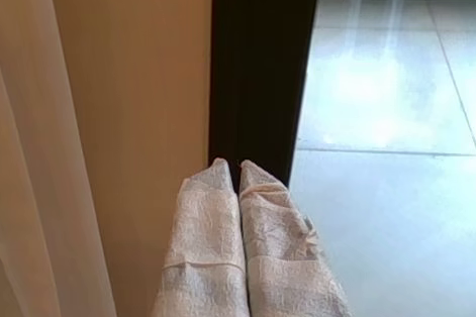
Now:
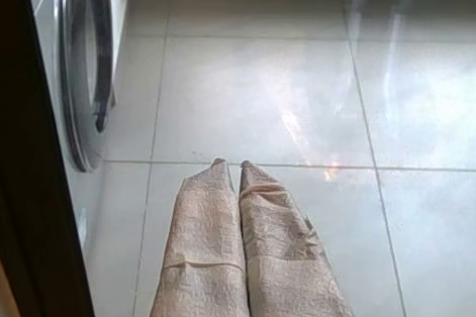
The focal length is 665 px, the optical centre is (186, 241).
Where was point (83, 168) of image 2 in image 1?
hidden
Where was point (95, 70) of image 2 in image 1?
hidden
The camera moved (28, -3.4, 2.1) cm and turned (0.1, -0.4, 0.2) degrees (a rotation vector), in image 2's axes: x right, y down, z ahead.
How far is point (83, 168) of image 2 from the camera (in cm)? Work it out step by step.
Match in image 1: hidden, so can't triangulate
Depth ≈ 124.5 cm
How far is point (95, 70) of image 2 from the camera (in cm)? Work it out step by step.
Match in image 1: hidden, so can't triangulate
Depth ≈ 134.6 cm
